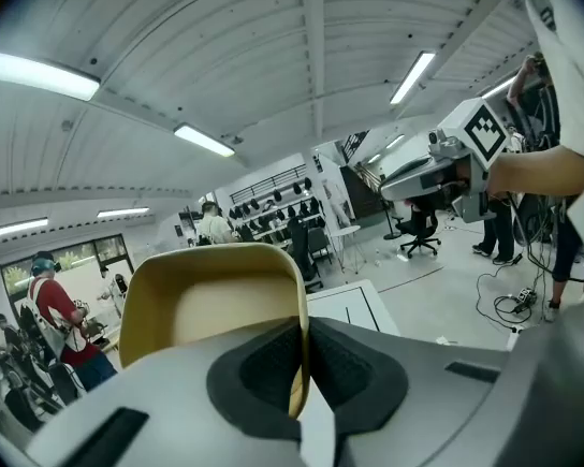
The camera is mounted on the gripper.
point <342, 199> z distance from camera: 539 cm
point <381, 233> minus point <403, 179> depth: 361 cm
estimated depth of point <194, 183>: 391 cm
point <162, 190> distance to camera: 339 cm
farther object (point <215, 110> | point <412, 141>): Point <412, 141>
